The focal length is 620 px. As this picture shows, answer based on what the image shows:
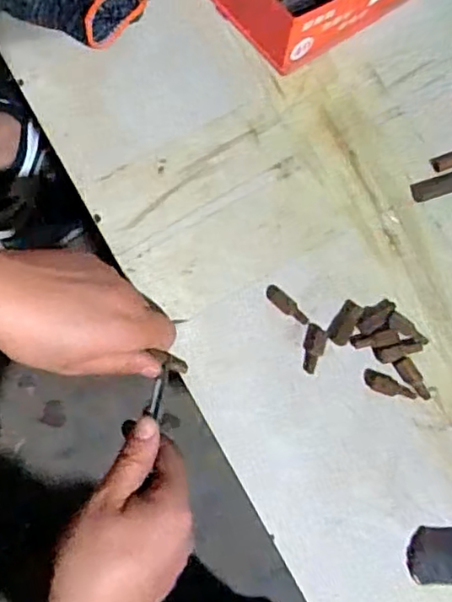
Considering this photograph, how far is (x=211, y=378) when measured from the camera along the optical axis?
41.4 centimetres

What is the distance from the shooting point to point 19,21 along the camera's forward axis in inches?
18.87

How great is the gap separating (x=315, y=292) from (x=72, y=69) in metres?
0.256

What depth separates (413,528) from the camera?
0.388 m

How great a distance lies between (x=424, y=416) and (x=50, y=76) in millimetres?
368

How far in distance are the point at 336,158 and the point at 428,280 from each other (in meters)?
0.110

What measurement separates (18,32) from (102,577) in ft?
1.322

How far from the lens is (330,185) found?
0.452 m

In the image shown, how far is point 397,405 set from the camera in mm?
407

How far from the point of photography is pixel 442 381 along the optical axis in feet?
1.351

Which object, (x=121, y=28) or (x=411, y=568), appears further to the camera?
(x=121, y=28)

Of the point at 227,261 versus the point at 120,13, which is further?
the point at 120,13

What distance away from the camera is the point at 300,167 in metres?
0.454

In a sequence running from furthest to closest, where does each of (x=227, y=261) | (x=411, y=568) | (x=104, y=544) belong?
(x=227, y=261) → (x=411, y=568) → (x=104, y=544)

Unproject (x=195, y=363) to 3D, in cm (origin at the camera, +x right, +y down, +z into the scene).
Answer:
(-2.1, 4.2, 41.5)

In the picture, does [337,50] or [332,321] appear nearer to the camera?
[332,321]

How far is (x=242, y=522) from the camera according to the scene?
79.1cm

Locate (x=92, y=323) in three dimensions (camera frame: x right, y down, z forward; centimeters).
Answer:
(-7.6, 1.3, 34.7)

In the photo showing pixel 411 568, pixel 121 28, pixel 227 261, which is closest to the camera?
pixel 411 568

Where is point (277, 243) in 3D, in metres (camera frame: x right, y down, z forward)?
(0.036, -0.041, 0.437)

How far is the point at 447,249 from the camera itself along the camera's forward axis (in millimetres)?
442

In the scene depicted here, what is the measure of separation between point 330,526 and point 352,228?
0.661 ft

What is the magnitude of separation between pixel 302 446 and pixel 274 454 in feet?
0.061
